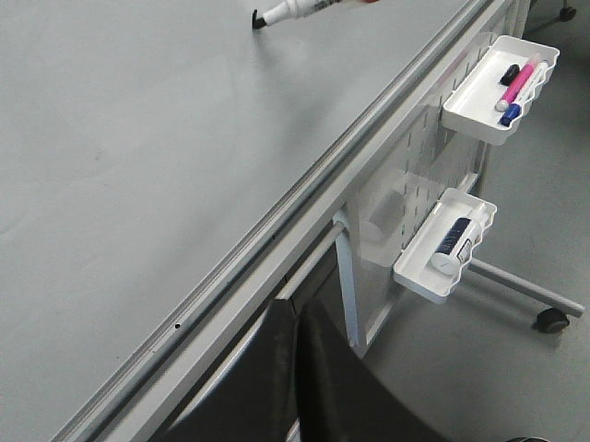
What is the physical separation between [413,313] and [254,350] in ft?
3.47

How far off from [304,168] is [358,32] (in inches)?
3.91

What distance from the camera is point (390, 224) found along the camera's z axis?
56.4 cm

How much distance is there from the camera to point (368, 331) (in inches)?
26.19

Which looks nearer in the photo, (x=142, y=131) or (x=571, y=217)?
(x=142, y=131)

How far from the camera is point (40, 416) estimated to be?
0.21 metres

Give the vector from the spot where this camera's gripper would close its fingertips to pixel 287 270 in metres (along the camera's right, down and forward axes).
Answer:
(-0.006, 0.020, 0.239)

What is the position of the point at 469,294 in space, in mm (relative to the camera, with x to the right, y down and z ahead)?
(417, 220, 1095)

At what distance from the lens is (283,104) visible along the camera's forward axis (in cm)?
27.3

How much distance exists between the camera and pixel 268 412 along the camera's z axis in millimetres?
67

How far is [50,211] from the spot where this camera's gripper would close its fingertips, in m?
0.12

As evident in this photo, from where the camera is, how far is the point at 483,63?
61.6 centimetres

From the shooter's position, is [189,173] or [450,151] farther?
[450,151]

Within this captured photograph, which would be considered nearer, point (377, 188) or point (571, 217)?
point (377, 188)

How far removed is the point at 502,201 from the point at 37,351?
4.064 feet

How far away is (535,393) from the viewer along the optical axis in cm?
94.0

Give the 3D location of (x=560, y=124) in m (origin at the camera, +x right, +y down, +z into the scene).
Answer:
(0.802, -0.236, 1.393)

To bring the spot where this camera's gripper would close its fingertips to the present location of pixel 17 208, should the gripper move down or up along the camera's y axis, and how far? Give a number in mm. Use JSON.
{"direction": "up", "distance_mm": 31}

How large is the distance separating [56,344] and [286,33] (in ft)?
0.63

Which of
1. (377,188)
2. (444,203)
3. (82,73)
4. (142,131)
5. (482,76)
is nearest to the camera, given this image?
(82,73)

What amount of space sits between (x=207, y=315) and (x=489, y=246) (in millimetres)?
1016

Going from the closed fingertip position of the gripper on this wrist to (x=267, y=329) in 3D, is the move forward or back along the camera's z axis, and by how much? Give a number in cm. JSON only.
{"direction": "back", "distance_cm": 2.3}

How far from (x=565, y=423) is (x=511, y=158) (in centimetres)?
71.4

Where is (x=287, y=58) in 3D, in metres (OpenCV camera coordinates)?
(-0.005, -0.082, 0.258)

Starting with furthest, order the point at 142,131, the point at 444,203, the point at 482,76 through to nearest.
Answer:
the point at 444,203
the point at 482,76
the point at 142,131

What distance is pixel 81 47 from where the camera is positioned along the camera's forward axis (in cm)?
16.3

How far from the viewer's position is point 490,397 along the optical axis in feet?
3.10
